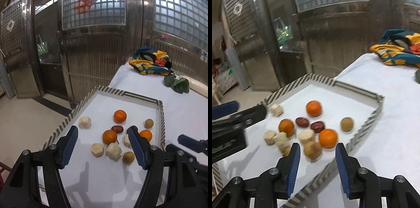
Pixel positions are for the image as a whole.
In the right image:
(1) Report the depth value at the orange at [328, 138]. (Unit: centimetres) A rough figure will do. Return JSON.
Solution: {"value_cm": 19}
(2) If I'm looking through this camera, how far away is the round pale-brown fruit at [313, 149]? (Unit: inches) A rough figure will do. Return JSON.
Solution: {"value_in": 7}
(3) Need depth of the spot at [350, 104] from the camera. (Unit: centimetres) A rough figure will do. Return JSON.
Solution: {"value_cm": 28}
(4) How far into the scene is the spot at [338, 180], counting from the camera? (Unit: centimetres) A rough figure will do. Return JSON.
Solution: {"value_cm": 16}
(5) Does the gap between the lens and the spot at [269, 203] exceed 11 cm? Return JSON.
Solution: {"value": false}
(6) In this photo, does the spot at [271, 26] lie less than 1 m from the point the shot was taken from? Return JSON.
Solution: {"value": false}
